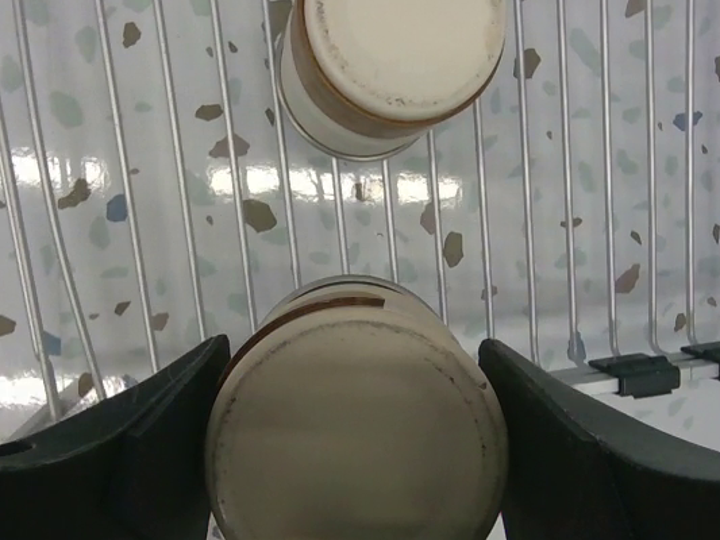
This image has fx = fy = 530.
Query: Next, the distance between point (478, 303) and the brown-banded cup near (358, 483). Report lengths in centimetres. Number only.
Result: 22.3
Query: What's the extra depth of point (45, 253) beyond point (480, 428) (centimetres)? Number only.
Result: 16.6
Query: In terms of distance to the camera, which is greater: the brown-banded cup near (358, 483) or point (624, 10)?
Result: point (624, 10)
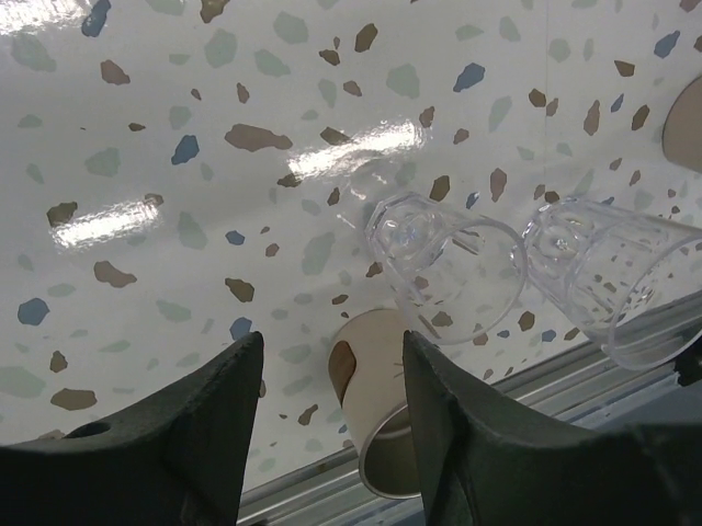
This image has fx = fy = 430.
Query: Next, the distance between the counter near (166, 164) and the brownish cup near (378, 421). Report lengths in centimetres. Number only.
Result: 15.5
Query: What's the extra depth of point (540, 128) beyond the counter near (166, 164) (centimetres)? Number only.
Result: 5.6
Query: In terms of distance to the camera, which is greater: the brownish cup near (378, 421) or point (644, 39)?
Result: point (644, 39)
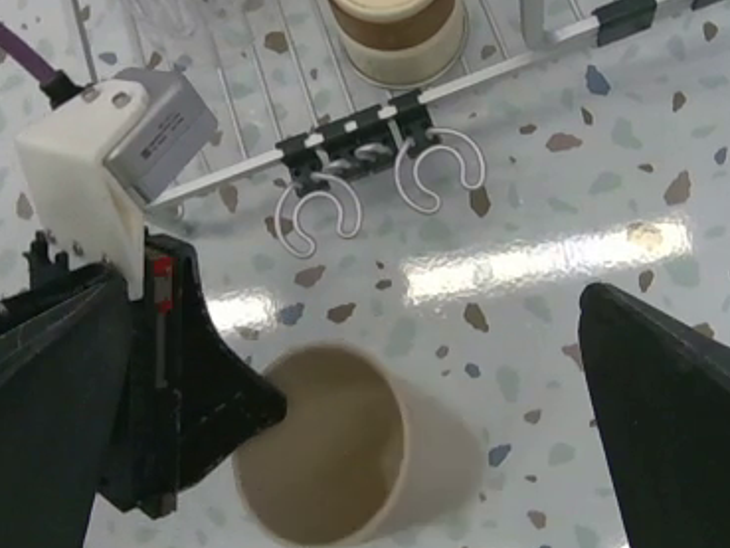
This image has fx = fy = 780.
Query: Next, the distance between point (18, 525) and point (679, 88). Report lengths in centimetres. Number only.
Result: 45.1
Query: What's the extra depth of point (179, 113) beyond point (18, 525) (centimetres)? Number only.
Result: 14.9
Query: In terms of distance to the camera, which is greater: point (62, 80) or point (252, 46)?
Result: point (252, 46)
